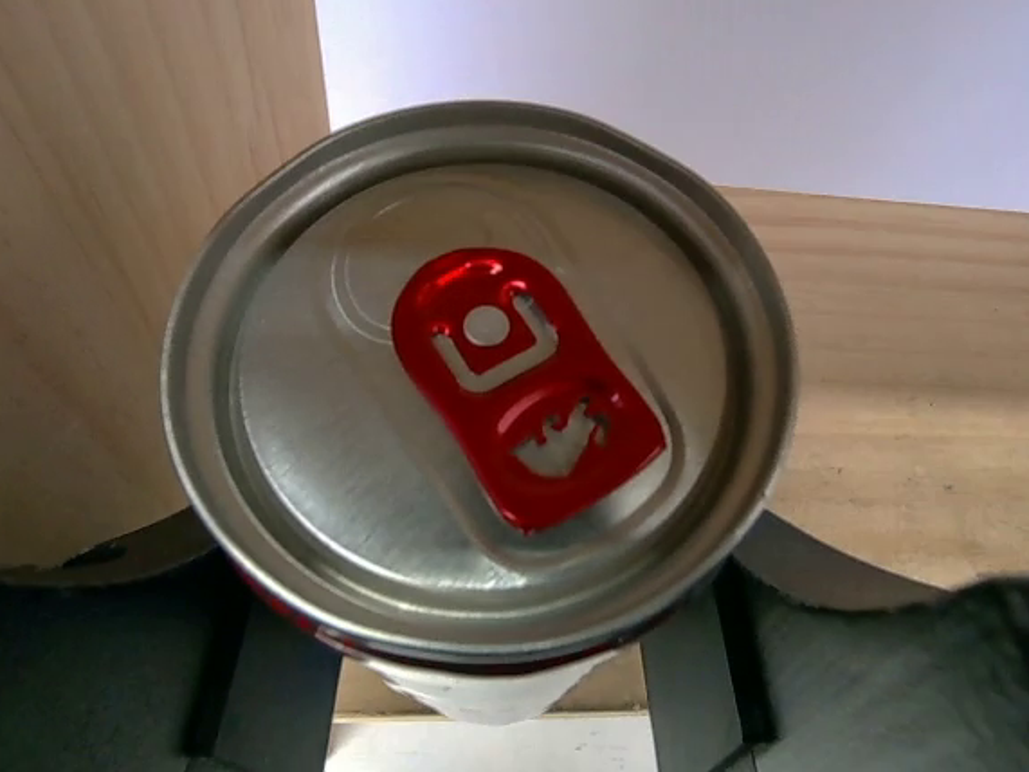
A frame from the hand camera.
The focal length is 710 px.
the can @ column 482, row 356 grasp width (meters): 0.07
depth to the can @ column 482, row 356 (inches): 3
